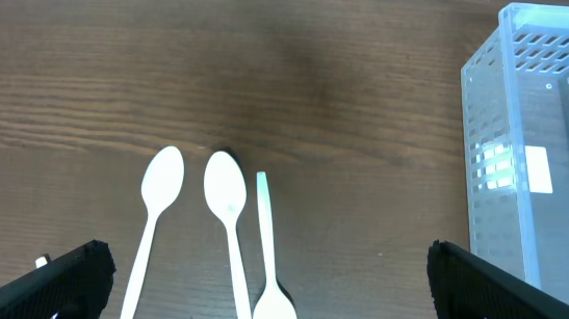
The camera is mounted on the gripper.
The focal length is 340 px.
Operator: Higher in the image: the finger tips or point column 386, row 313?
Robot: the finger tips
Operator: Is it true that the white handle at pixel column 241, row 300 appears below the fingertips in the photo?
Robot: yes
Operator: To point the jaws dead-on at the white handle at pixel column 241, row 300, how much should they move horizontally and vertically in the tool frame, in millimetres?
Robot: left by 21 / down by 182
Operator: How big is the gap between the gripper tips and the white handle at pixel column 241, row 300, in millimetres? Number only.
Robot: 225
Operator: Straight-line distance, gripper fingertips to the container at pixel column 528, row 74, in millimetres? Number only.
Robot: 384
